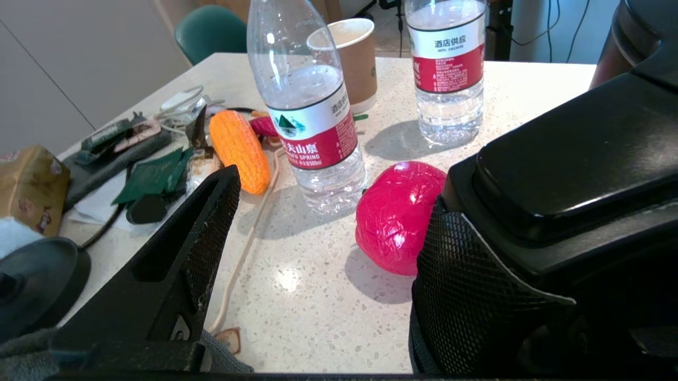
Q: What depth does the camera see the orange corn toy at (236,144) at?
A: 37 cm
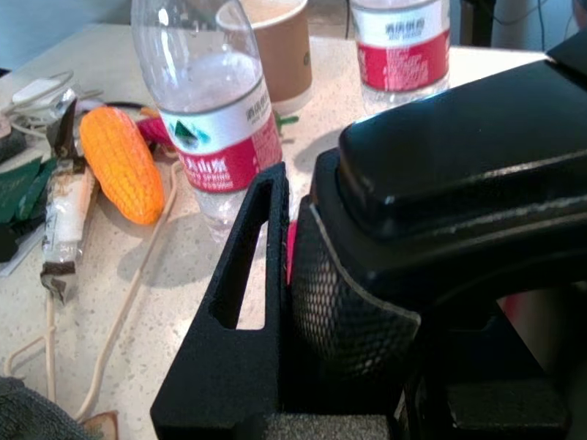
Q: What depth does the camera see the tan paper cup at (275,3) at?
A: 41 cm
